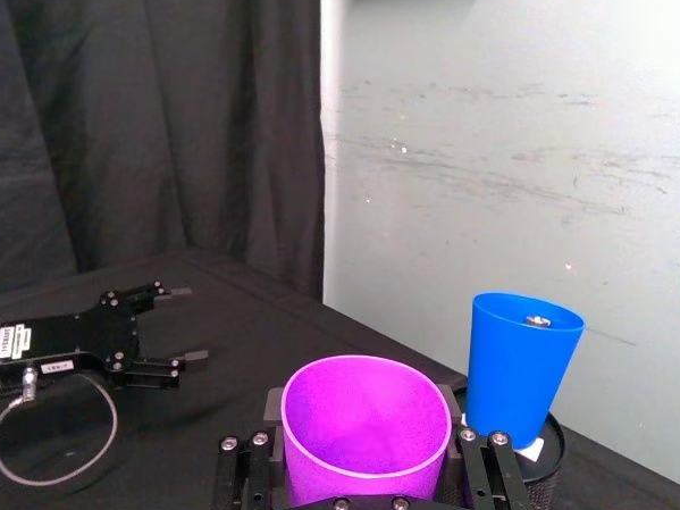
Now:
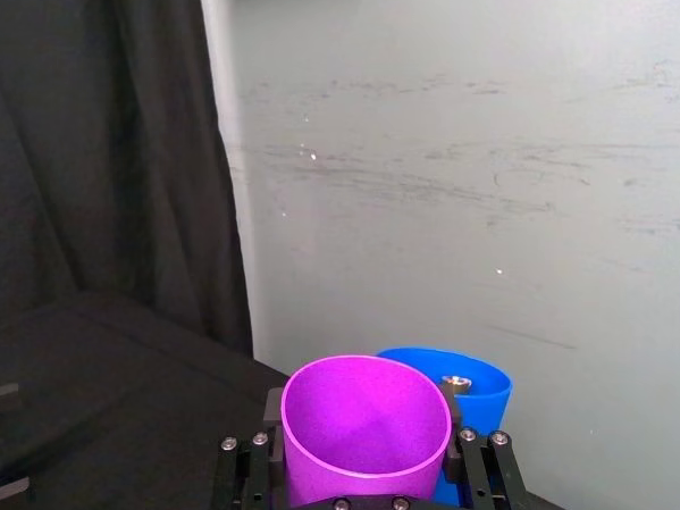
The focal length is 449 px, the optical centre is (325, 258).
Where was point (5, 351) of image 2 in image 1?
[136, 286]
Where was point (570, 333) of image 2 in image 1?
[631, 329]
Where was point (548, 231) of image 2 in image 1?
[621, 233]
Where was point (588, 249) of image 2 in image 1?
[658, 252]
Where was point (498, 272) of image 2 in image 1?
[568, 267]
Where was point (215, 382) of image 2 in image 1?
[312, 327]
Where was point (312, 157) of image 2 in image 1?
[403, 150]
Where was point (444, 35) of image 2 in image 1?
[542, 50]
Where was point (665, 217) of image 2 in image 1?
out of view
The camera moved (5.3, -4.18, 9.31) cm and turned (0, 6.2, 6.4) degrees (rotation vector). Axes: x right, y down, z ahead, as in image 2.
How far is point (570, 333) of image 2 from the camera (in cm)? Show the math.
In image 1: (631, 329)
Lens distortion: small
Without the rotation = (631, 329) rotated by (0, -6.2, -6.4) degrees = (570, 295)
Shift in y = 295 − 333 = -38 px
Pixels from centre = 295 − 258 = 37 px
Depth = (focal length × move down − pixels from centre × move ahead) ÷ shift = (449 × (-4.18) − 37 × 9.31) ÷ (-38) = (-1876.82 − 344.47) ÷ (-38) = -2221.29 ÷ (-38) = 58.5 cm
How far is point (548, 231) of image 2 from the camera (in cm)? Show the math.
In image 1: (621, 233)
Lens distortion: small
Without the rotation = (621, 233) rotated by (0, -6.2, -6.4) degrees = (552, 206)
Shift in y = 206 − 231 = -25 px
Pixels from centre = 206 − 258 = -52 px
Depth = (focal length × move down − pixels from centre × move ahead) ÷ shift = (449 × (-4.18) − (-52) × 9.31) ÷ (-25) = (-1876.82 − (-484.12)) ÷ (-25) = -1392.7 ÷ (-25) = 55.7 cm
